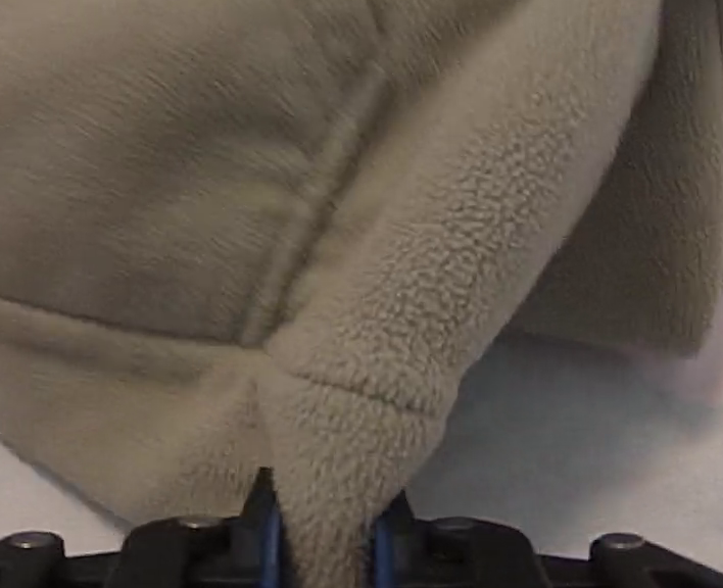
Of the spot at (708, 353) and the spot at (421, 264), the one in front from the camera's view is the spot at (421, 264).
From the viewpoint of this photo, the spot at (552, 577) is 0.090 meters away.
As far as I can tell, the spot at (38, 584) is 0.077 meters from the camera.
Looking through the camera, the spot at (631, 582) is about 0.080 meters away.
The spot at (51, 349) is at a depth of 0.195 meters.
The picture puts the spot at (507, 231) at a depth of 0.116 meters.
